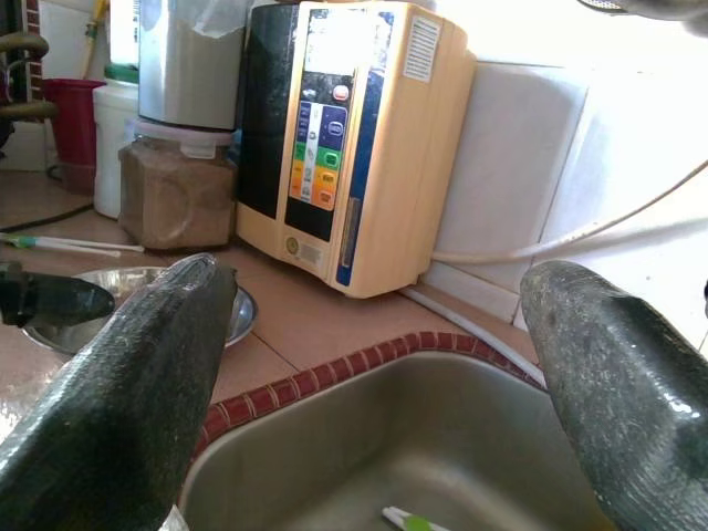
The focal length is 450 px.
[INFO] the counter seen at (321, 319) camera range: 17.3 in
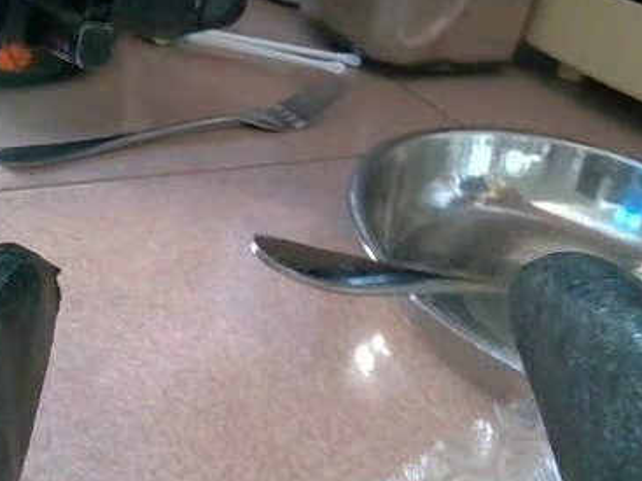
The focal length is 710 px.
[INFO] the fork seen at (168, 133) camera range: 12.4 in
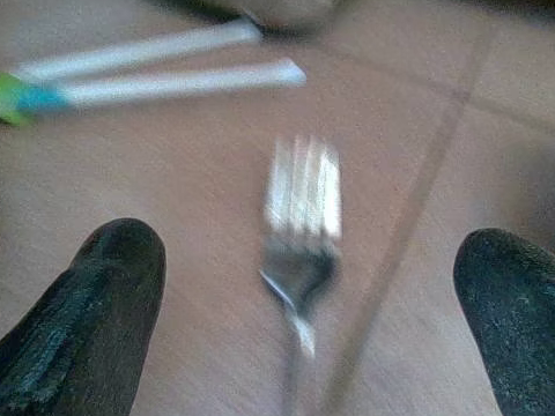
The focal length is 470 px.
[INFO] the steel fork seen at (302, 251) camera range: 6.0 in
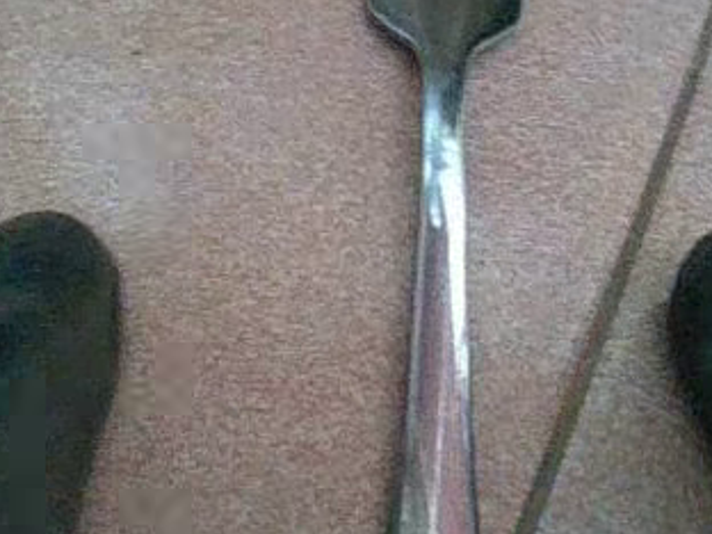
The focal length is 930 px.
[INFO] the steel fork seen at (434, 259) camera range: 4.5 in
